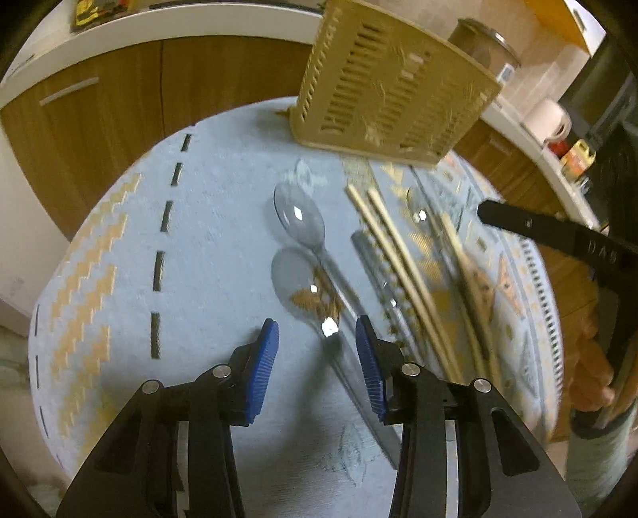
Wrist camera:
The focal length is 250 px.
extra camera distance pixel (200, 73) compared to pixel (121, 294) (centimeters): 13
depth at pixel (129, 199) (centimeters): 14
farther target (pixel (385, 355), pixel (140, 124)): pixel (140, 124)
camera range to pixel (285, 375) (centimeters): 12
